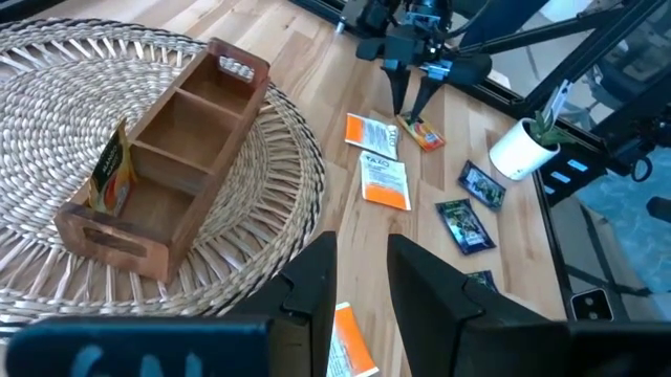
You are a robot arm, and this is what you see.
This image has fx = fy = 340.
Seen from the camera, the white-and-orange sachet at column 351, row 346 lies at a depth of 29.6 centimetres.
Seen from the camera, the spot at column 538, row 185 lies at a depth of 58.0 centimetres.
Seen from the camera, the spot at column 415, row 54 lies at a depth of 42.6 centimetres.
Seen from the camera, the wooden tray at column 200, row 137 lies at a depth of 34.9 centimetres.
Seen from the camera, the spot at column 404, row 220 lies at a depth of 41.3 centimetres.
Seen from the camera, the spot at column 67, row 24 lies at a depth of 37.6 centimetres.
